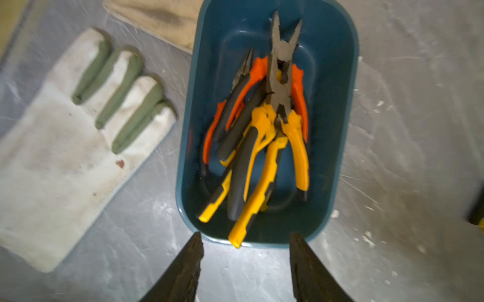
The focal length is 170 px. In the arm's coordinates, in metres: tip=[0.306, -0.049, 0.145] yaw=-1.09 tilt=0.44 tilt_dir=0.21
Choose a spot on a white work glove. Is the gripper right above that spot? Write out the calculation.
White work glove: pixel (65, 146)
Where the gripper would land: (235, 203)
Error right in the image ≈ -0.195 m
Error up in the image ≈ 0.045 m
Image right, in the arm's axes = (cos(yaw), sin(yaw)) = (cos(-1.09), sin(-1.09)) = (0.462, -0.887)
Image up, in the arm's axes = (-sin(yaw), cos(yaw)) = (0.887, 0.462)
Move = error right × image right + error up × image up = -0.195 × (0.462, -0.887) + 0.045 × (0.887, 0.462) = (-0.050, 0.194) m
Goal = tip + move = (0.306, -0.049) + (-0.050, 0.194) = (0.256, 0.145) m
Distance to move = √((-0.050)² + 0.194²) = 0.200 m
Lined up (within 0.02 m)? 0.200 ≥ 0.02, so no
